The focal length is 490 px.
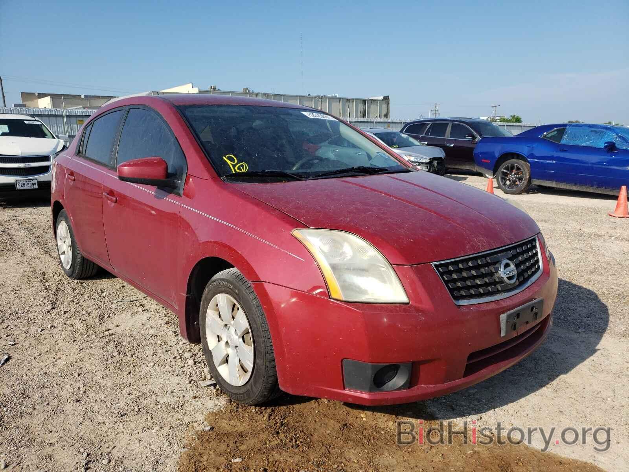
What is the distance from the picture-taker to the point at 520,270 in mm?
2492

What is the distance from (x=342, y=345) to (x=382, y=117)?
33346 mm

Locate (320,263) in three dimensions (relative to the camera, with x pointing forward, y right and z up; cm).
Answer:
(216, 3, -12)

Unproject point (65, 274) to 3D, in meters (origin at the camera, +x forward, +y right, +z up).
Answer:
(4.96, -2.51, -0.39)

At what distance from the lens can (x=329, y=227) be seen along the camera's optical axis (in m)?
2.27

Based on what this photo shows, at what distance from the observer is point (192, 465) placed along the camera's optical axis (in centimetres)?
219

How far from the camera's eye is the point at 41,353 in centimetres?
331

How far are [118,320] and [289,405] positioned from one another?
6.02 ft

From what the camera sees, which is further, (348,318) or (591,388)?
(591,388)

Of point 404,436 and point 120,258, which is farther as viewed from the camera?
point 120,258

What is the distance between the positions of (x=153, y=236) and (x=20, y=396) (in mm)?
1156

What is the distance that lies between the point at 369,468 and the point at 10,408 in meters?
1.94

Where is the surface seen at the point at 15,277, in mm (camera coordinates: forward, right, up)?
(4891, -2969, -416)

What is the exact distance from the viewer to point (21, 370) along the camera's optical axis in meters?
3.07

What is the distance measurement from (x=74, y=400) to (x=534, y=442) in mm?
2407

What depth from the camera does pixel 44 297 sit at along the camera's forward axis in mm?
4348

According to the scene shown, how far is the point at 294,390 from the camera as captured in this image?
2.31 metres

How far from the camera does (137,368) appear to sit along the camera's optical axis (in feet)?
10.1

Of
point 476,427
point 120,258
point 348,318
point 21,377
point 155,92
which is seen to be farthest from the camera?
point 155,92

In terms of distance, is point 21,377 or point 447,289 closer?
point 447,289

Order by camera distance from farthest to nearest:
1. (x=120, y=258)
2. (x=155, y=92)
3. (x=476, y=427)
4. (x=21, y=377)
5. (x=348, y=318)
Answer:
(x=155, y=92) → (x=120, y=258) → (x=21, y=377) → (x=476, y=427) → (x=348, y=318)

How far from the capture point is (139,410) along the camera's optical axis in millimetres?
2635

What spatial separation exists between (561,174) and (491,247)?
8800mm
